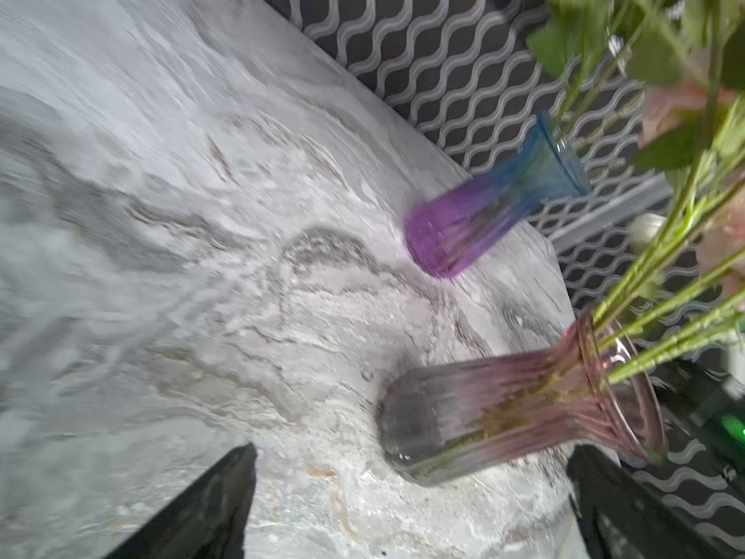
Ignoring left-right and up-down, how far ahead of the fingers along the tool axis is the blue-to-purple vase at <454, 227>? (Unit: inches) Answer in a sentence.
The fingertips would come level with the blue-to-purple vase at <454, 227> after a forward move of 14.1 inches.
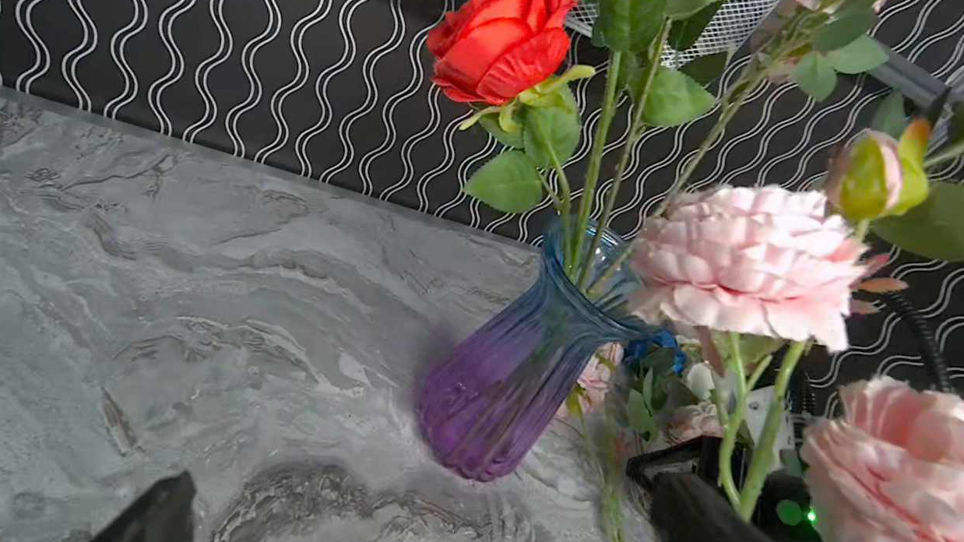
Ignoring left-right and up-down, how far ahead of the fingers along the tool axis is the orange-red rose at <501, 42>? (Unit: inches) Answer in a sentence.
The fingertips would come level with the orange-red rose at <501, 42> after a forward move of 8.0 inches.
